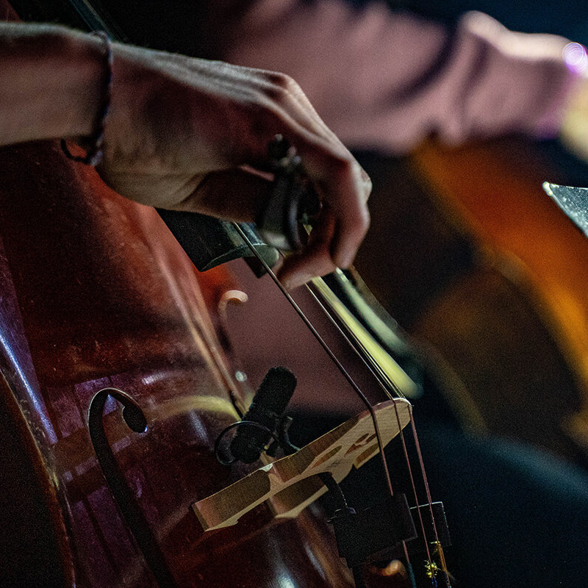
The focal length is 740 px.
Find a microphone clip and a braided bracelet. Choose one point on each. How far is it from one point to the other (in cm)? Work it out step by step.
Microphone clip: pixel (260, 422), depth ≈ 41.2 cm
Braided bracelet: pixel (101, 115), depth ≈ 32.0 cm
Difference across the image ≈ 15.7 cm
Depth difference = 41.2 − 32.0 = 9.2 cm
Total distance = √(difference across the image² + depth difference²) = √(15.7² + 9.2²) = 18.2 cm
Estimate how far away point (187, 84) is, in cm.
33.3
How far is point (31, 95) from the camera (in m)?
0.302
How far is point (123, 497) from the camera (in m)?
0.360
